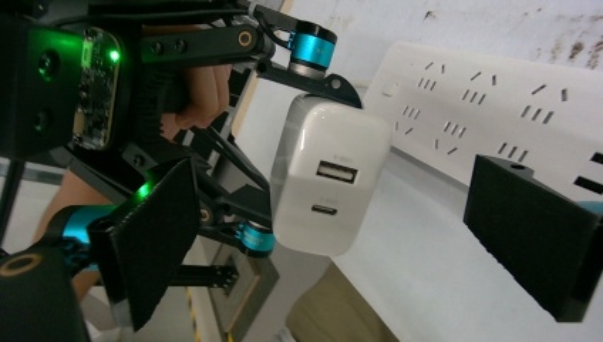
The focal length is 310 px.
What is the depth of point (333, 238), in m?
0.086
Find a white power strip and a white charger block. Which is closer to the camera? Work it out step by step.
White power strip: pixel (468, 103), depth ≈ 21.8 cm
White charger block: pixel (333, 146), depth ≈ 7.8 cm
Compare the depths: 7.8 < 21.8
Closer: white charger block
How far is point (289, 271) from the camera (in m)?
1.647
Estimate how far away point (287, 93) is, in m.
0.474
